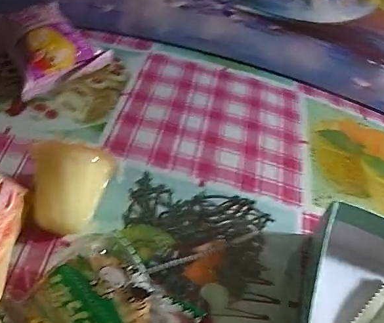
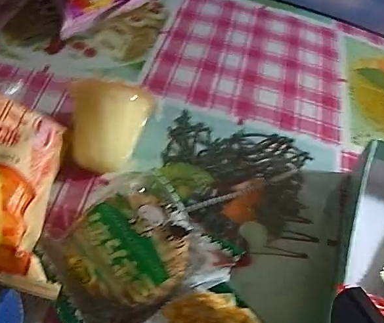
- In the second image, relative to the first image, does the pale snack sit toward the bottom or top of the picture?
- Top
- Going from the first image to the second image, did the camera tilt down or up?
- Down
